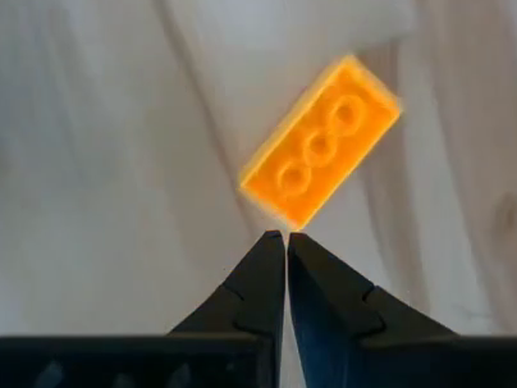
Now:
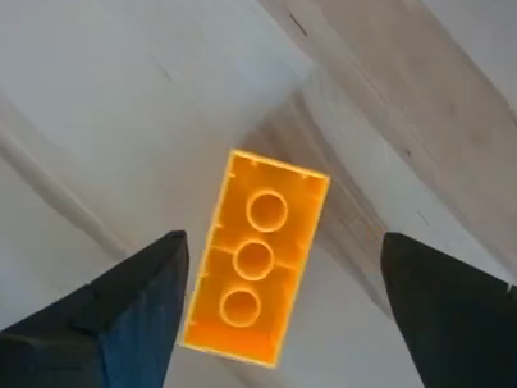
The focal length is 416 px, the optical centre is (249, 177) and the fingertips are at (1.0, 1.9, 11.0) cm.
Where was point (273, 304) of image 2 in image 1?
[316, 189]
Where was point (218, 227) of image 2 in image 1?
[306, 113]
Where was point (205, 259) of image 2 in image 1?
[285, 134]
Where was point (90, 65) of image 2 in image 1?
out of view
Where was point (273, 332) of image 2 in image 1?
[307, 207]
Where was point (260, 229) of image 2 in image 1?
[333, 130]
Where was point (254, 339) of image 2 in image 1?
[292, 205]
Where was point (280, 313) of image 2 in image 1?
[319, 197]
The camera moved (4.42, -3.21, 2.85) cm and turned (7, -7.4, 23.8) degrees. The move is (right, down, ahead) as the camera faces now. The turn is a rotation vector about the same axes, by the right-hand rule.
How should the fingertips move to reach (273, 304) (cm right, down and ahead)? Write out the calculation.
Match in image 1: (316, 189)
Lens distortion: small
Corrected for the turn = (316, 189) rotated by (-7, 7.4, -23.8) degrees = (382, 199)
Parallax in x = 382 − 273 = 109 px
Pixels from centre = 382 − 249 = 133 px
Depth = (focal length × move right − pixels from centre × move ahead) / parallax = (416 × 4.42 − 133 × 2.85) / 109 = (1838.72 − 379.05) / 109 = 1459.67 / 109 = 13.4 cm
Right of the camera = (x − centre x) × depth / focal length = (273 − 249) × 13.4 / 416 = 0.8 cm
Down from the camera = (y − centre y) × depth / focal length = (304 − 177) × 13.4 / 416 = 4.1 cm
From the fingertips = (right, down, depth) − fingertips = (0.8, 4.1, 13.4) − (1.0, 1.9, 11.0) = (-0.2, 2.2, 2.4) cm
If I closed now, would that point be between the fingertips? no
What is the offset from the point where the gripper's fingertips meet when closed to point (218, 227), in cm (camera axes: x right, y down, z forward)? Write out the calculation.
Match in image 1: (306, 113)
Lens distortion: small
Corrected for the turn = (306, 113) rotated by (-7, 7.4, -23.8) degrees = (338, 133)
Parallax in x = 338 − 218 = 120 px
Pixels from centre = 338 − 249 = 89 px
Depth = (focal length × move right − pixels from centre × move ahead) / parallax = (416 × 4.42 − 89 × 2.85) / 120 = (1838.72 − 253.65) / 120 = 1585.07 / 120 = 13.2 cm
Right of the camera = (x − centre x) × depth / focal length = (218 − 249) × 13.2 / 416 = -1.0 cm
Down from the camera = (y − centre y) × depth / focal length = (227 − 177) × 13.2 / 416 = 1.6 cm
From the fingertips = (right, down, depth) − fingertips = (-1.0, 1.6, 13.2) − (1.0, 1.9, 11.0) = (-2.0, -0.3, 2.2) cm
If I closed now, would that point be between the fingertips? no
